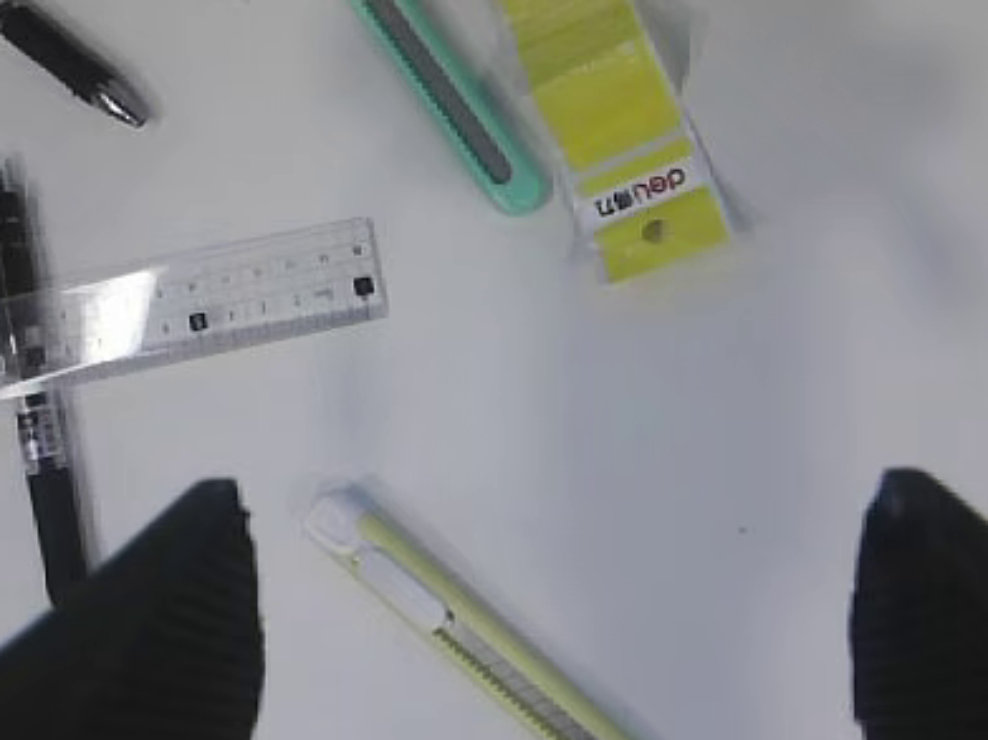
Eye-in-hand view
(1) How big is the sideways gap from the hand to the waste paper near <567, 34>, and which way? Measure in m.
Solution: 0.010 m to the right
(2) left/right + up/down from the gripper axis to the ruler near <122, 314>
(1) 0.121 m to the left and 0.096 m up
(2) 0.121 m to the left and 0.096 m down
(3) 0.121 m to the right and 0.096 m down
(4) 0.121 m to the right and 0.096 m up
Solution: 2
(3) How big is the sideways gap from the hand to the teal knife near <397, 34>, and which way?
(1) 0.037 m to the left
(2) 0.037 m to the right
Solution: 1
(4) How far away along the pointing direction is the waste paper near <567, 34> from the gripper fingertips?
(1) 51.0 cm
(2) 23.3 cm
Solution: 2
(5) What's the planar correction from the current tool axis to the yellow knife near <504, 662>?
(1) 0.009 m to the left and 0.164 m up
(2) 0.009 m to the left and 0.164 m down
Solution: 2
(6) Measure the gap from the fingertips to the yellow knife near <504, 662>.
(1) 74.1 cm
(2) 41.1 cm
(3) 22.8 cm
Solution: 3
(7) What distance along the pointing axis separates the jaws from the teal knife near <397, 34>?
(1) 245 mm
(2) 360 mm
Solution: 1
